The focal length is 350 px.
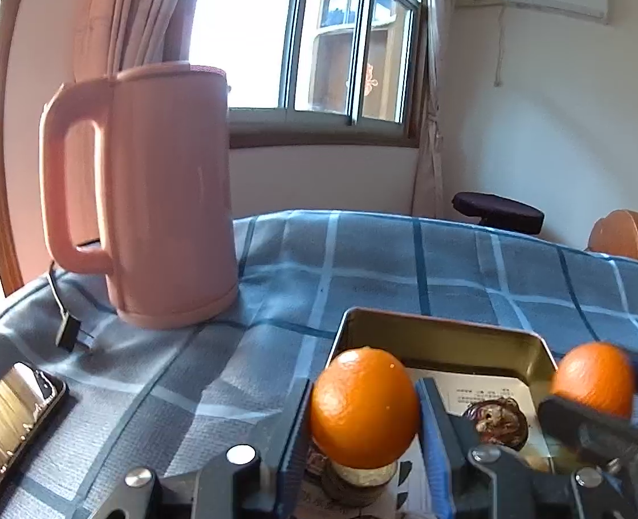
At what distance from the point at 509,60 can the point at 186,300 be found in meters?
2.668

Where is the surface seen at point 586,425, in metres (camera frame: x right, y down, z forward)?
(0.085, 0.052, 0.078)

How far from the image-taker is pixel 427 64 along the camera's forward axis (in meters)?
2.047

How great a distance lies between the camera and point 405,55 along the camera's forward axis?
200.7cm

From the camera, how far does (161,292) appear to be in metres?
0.286

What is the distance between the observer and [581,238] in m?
1.973

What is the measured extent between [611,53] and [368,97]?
179.7 centimetres

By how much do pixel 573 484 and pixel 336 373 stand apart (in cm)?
7.5

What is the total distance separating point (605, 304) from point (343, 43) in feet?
5.745

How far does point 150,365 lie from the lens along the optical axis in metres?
0.234

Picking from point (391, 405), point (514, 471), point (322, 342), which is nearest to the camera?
point (514, 471)

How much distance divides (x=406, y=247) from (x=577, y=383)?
12.20 inches

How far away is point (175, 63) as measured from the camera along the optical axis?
231mm

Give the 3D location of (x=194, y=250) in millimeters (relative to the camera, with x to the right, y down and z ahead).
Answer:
(-112, -10, 298)

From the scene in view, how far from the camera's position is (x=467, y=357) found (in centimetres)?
23.9

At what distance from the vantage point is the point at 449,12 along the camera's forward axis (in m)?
1.843

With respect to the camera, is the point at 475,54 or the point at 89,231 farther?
the point at 475,54

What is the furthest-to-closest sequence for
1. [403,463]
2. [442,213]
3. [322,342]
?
[442,213] → [322,342] → [403,463]

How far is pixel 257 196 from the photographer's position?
132.9cm

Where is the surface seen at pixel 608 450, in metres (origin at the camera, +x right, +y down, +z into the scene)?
(0.087, 0.056, 0.066)

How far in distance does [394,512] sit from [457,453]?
10.4cm

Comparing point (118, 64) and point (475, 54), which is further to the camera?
point (475, 54)

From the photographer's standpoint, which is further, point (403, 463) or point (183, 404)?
point (183, 404)
